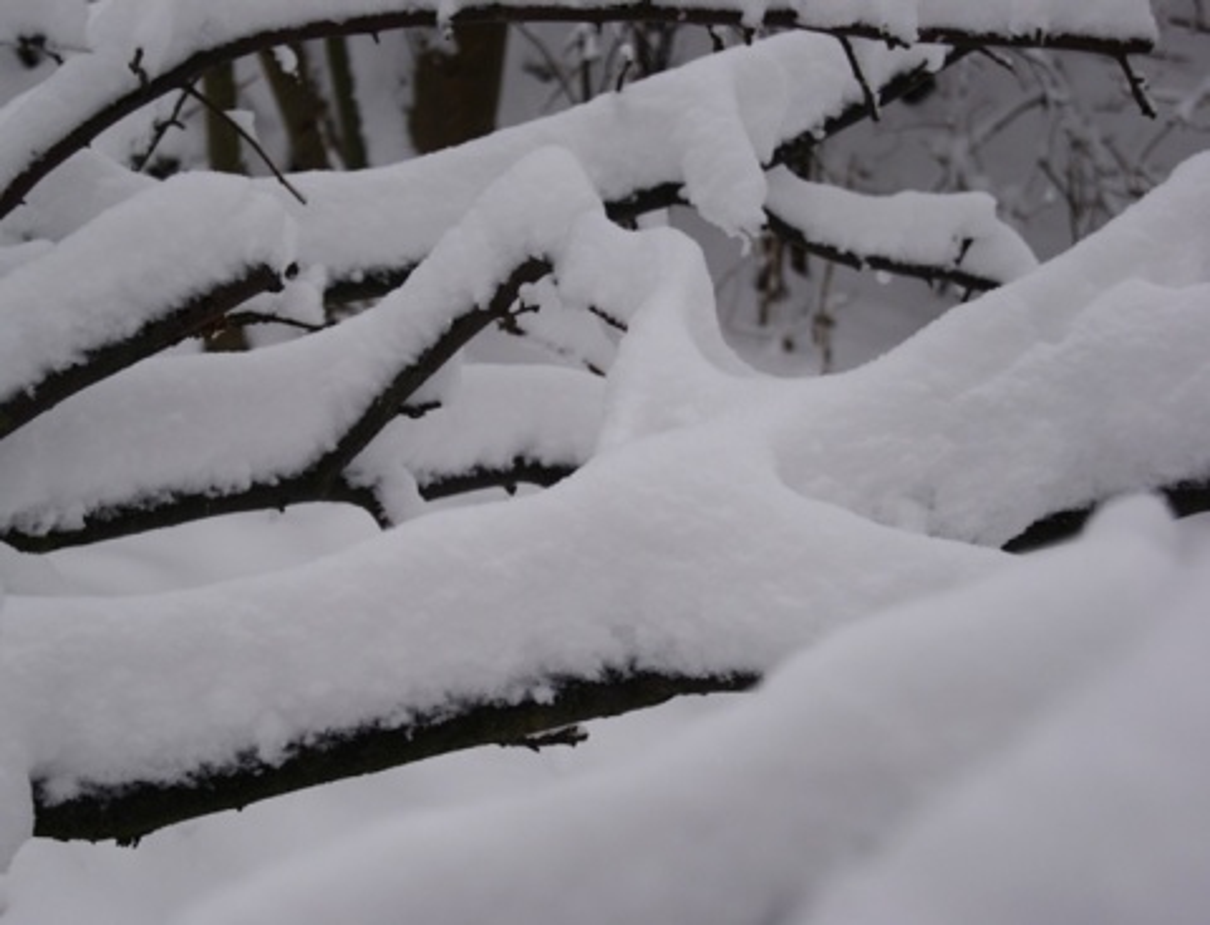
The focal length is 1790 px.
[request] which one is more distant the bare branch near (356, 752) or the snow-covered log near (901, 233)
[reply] The snow-covered log
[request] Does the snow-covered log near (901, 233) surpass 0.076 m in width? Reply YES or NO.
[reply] YES
